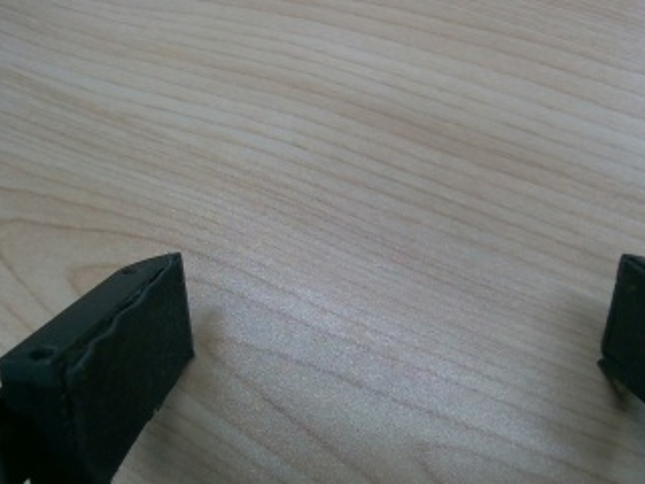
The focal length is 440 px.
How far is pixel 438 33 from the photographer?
0.141m

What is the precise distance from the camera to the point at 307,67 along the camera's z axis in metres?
0.137

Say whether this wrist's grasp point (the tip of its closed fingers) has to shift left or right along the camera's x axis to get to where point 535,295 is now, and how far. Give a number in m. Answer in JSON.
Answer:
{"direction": "right", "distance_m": 0.032}

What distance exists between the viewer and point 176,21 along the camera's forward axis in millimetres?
150

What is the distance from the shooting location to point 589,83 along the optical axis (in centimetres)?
12.6

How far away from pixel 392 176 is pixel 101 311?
7.7cm

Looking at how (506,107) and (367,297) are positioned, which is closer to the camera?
(367,297)

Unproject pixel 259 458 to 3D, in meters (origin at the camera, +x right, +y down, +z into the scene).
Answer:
(-0.012, 0.043, 0.088)

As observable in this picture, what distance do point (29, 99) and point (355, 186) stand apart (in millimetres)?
102

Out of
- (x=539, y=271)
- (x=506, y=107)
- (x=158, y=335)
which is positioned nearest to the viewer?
(x=158, y=335)

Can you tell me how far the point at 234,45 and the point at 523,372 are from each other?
12.7cm

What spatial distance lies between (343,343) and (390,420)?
0.019 metres

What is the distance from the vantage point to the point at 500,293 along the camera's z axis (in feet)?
0.325

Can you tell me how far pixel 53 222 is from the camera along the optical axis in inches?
4.57

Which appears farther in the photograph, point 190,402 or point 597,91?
point 597,91

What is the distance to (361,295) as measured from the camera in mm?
101

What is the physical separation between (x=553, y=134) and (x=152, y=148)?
11.3cm

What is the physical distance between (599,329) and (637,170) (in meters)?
0.049

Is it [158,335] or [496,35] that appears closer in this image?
[158,335]

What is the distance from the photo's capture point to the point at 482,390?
9.0 cm

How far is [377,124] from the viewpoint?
0.124 metres

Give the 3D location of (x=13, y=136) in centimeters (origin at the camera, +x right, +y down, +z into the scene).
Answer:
(-8.7, -3.0, 13.1)

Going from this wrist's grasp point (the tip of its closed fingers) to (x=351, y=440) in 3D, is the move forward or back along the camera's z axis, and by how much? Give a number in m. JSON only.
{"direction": "back", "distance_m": 0.024}

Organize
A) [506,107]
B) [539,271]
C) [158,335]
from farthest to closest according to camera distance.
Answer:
1. [506,107]
2. [539,271]
3. [158,335]

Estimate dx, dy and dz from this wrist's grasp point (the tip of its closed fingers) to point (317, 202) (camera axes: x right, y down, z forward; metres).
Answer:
(-0.019, -0.017, 0.002)

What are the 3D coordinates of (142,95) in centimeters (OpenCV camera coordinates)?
(-5.4, -4.4, 13.5)

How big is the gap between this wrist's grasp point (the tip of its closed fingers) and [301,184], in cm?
3.2
